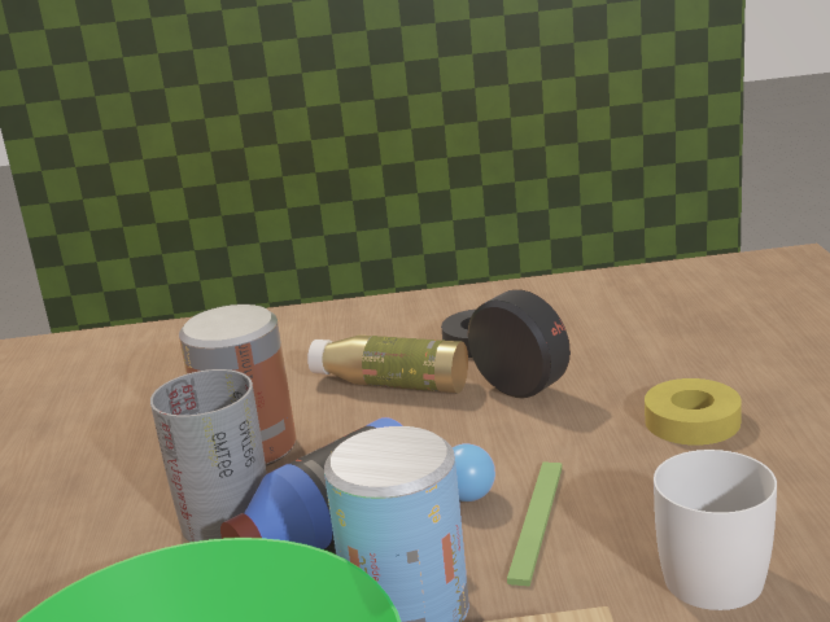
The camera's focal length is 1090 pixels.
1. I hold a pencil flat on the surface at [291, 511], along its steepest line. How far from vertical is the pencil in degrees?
32
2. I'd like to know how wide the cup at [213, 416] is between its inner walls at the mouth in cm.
6
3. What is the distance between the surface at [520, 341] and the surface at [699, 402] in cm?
15
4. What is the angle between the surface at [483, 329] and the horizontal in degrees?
90
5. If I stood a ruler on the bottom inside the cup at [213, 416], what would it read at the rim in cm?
10
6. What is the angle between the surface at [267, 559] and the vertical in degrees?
45
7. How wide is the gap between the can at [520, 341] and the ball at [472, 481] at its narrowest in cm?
12
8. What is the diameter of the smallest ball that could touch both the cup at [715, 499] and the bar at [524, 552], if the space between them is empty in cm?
8
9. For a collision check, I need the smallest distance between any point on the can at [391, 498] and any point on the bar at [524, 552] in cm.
3
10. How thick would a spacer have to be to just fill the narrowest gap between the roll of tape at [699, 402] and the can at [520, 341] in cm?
7
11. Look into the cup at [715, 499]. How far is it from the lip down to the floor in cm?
7
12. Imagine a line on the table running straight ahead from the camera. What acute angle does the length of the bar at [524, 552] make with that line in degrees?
18
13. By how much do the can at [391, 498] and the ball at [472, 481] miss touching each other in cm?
7
